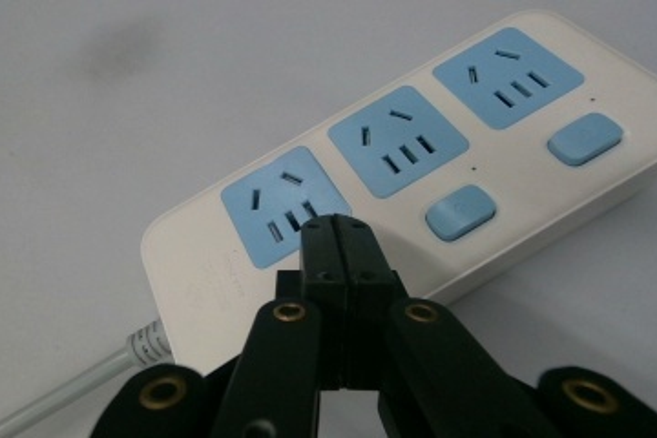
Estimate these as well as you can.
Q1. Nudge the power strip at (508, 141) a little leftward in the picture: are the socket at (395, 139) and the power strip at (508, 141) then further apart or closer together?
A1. closer together

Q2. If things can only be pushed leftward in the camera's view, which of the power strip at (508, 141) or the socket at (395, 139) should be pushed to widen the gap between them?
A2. the socket

